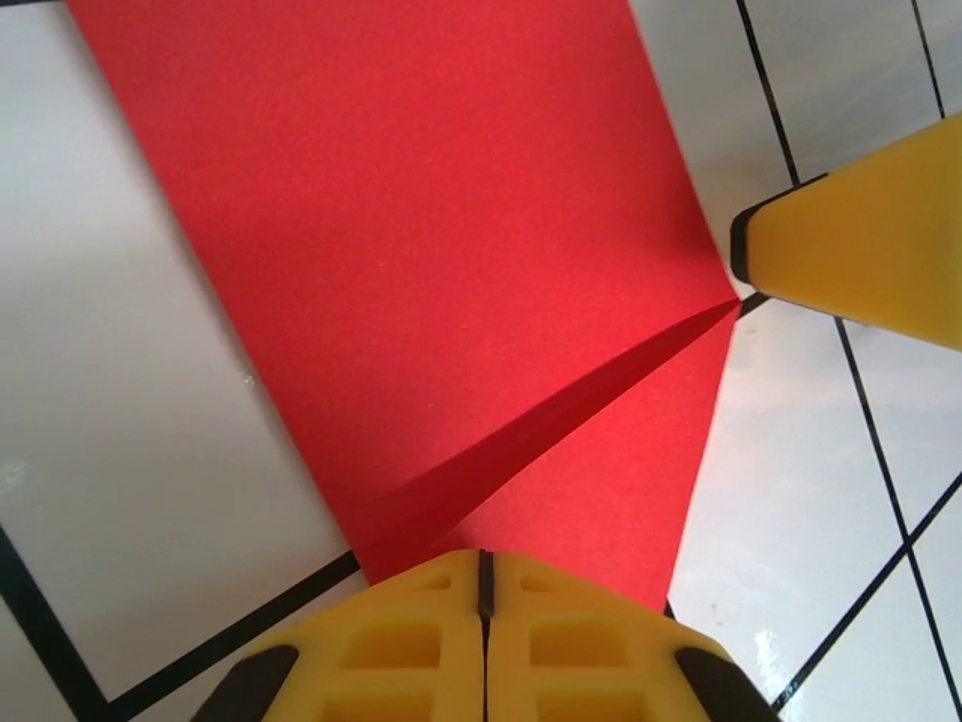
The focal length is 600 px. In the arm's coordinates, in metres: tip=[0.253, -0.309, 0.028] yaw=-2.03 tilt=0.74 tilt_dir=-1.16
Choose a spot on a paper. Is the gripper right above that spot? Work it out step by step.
Paper: pixel (453, 226)
Going straight down, the gripper lands at: (436, 557)
Offset right in the image ≈ 0.003 m
Offset up in the image ≈ 0.062 m
Image right, in the arm's axes = (cos(yaw), sin(yaw)) = (cos(-2.03), sin(-2.03)) = (-0.443, -0.896)
Image up, in the arm's axes = (-sin(yaw), cos(yaw)) = (0.896, -0.443)
Move = offset right × image right + offset up × image up = 0.003 × (-0.443, -0.896) + 0.062 × (0.896, -0.443) = (0.054, -0.030) m
New position = tip + move = (0.253, -0.309) + (0.054, -0.030) = (0.307, -0.339) m
Distance to move = √(0.054² + (-0.030)²) = 0.062 m
Lined up (within 0.02 m)? 0.062 ≥ 0.02, so no
